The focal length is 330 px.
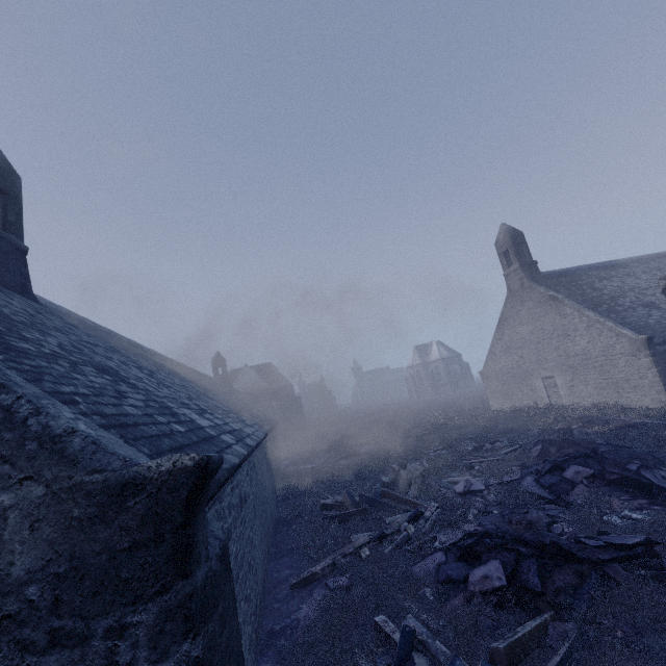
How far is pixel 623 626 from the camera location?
3822 mm

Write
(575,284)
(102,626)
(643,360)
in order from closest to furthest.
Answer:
(102,626) → (643,360) → (575,284)

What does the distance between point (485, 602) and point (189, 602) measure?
14.5 ft

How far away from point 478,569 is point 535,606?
82 centimetres

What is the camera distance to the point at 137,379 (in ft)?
23.4

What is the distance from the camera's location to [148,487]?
80.3 inches

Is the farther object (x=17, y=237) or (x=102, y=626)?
(x=17, y=237)

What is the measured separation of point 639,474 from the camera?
7395 mm

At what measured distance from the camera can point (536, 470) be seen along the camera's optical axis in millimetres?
8977

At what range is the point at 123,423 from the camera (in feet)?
12.5

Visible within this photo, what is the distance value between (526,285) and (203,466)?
24.8 m

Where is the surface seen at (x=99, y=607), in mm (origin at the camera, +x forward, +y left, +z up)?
(1879, 1318, -1547)

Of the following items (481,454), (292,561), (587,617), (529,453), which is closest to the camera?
(587,617)

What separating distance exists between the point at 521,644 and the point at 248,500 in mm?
4943

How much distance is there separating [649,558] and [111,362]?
10.0 m

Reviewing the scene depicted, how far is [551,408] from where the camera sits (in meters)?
20.0

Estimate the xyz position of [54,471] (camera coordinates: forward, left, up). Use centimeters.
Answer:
(200, 167, -83)

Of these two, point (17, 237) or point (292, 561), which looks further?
point (17, 237)

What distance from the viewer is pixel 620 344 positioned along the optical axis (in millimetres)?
16625

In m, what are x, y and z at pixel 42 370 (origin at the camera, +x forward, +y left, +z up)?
(3.85, 3.36, -0.44)

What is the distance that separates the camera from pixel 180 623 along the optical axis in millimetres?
1927

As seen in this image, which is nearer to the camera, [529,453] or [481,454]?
[529,453]

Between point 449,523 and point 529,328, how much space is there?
63.5 ft
